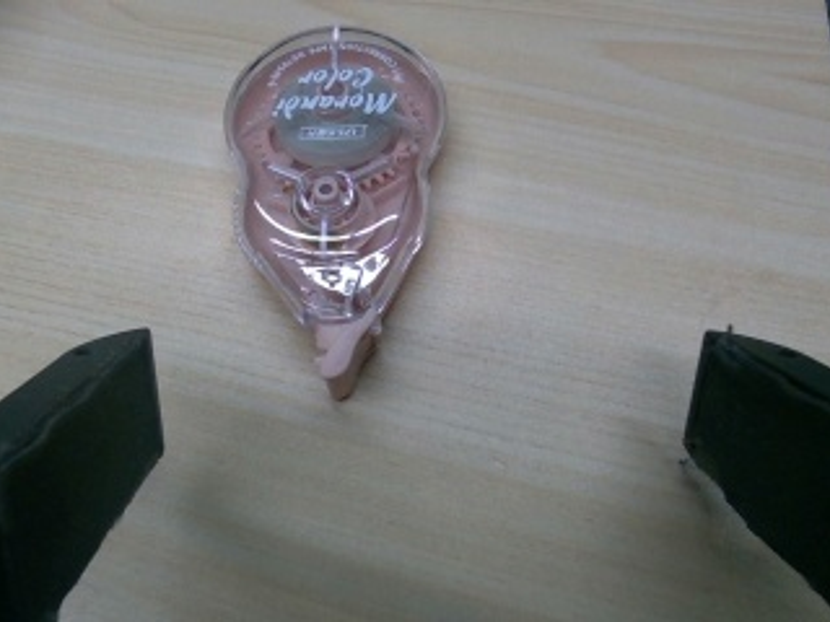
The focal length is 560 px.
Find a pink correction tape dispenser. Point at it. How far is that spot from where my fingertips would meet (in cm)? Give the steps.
Where the fingertips would meet: pixel (416, 354), depth ≈ 11.2 cm
Pink correction tape dispenser: pixel (338, 99), depth ≈ 12.5 cm
Forward = object depth - fingertip depth = 12.5 - 11.2 = 1.3 cm
Right of the fingertips ≈ -1.6 cm
Down from the fingertips ≈ -5.6 cm
Distance = √(forward² + right² + down²) = √(1.3² + (-1.6)² + (-5.6)²) = 6.0 cm
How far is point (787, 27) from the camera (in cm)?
15.4
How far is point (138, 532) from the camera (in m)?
0.100
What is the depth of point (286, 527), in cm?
10.0
